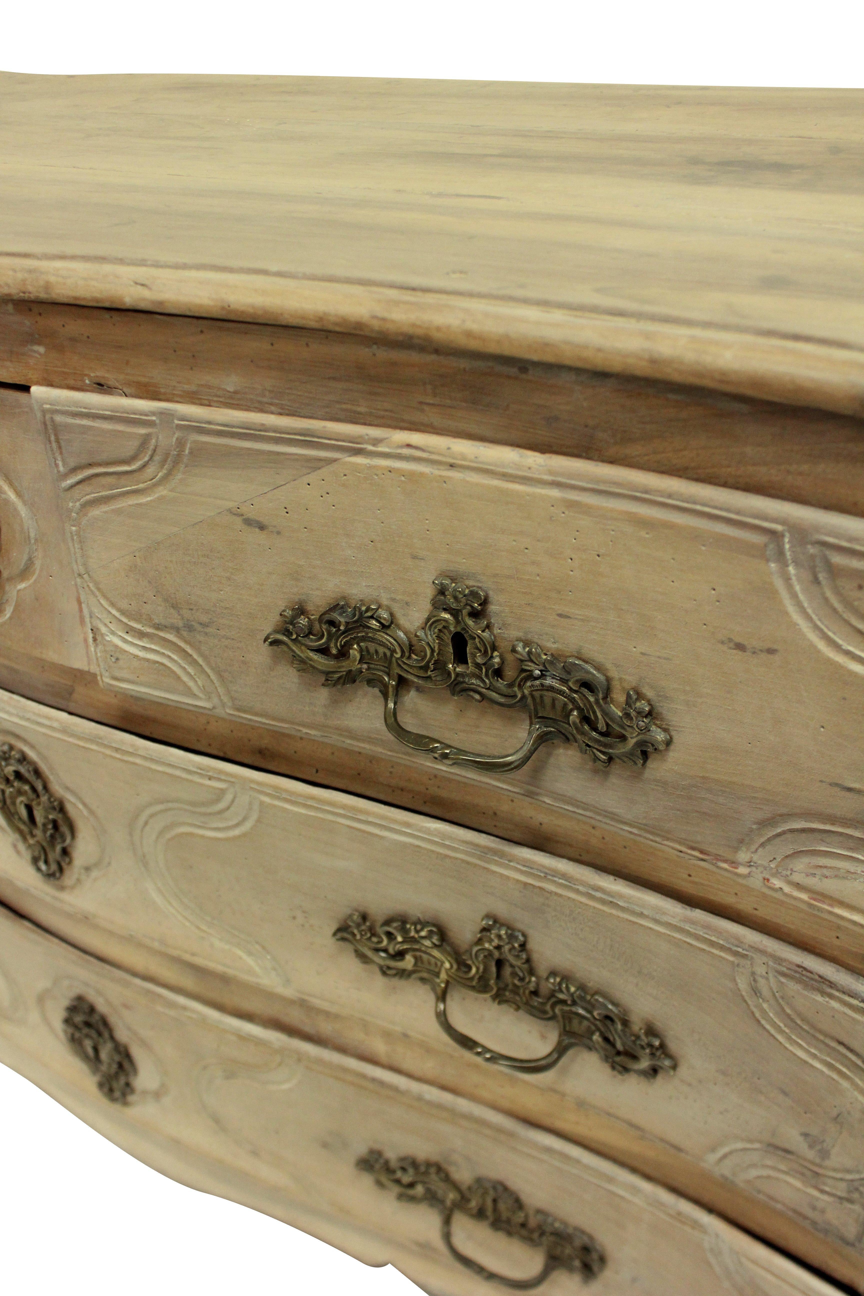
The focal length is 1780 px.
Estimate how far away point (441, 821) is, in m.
0.866
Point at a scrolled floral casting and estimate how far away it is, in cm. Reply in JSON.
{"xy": [474, 677], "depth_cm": 78.7}
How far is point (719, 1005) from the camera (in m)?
0.823
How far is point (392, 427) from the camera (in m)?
0.754
